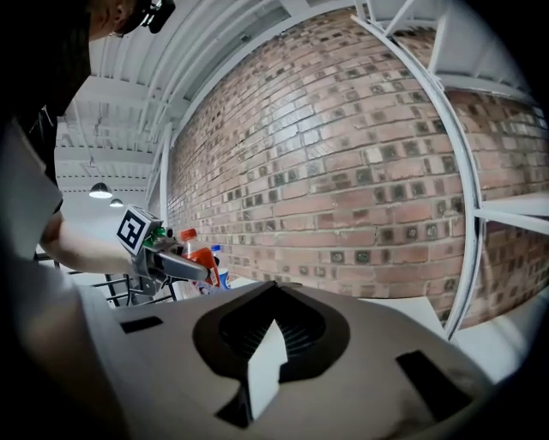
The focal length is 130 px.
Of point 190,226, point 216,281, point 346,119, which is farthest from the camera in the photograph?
point 190,226

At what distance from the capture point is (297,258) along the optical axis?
1.596 feet

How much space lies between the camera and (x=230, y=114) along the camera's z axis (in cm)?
70.3

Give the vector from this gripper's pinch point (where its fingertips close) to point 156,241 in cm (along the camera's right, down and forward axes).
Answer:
(-21.7, -0.6, 8.4)

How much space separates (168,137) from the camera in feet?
4.189

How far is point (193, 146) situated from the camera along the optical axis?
1.042 metres

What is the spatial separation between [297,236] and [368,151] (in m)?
0.378

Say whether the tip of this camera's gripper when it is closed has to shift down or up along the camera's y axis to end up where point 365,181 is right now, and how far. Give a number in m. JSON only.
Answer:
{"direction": "up", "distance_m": 0.156}

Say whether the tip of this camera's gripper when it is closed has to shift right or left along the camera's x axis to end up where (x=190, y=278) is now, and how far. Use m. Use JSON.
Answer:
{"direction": "left", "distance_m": 0.140}

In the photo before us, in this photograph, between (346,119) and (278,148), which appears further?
(278,148)

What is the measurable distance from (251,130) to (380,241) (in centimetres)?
73.0

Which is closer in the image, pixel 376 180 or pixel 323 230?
pixel 376 180

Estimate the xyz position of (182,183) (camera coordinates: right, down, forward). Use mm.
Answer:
(-1021, -351, 1215)

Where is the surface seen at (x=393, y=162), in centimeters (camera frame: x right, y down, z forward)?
(34.5, -15.6, 29.1)

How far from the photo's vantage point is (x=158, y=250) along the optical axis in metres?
0.176

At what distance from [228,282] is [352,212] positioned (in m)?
0.475

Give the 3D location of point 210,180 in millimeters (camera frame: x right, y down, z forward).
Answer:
(-456, -249, 832)

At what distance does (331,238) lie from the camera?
0.411 meters

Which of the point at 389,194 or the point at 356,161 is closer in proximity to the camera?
the point at 389,194

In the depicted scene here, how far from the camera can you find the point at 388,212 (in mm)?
311

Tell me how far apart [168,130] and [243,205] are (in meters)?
1.829

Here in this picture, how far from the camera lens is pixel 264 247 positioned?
1.898 feet

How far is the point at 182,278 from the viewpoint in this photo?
0.631ft

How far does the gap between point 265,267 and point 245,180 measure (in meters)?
0.431

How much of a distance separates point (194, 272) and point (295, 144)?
1.680ft

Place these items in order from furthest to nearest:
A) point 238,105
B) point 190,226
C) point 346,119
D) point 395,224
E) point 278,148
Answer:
point 190,226, point 238,105, point 278,148, point 346,119, point 395,224

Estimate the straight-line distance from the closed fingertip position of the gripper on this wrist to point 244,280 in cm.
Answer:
63.7
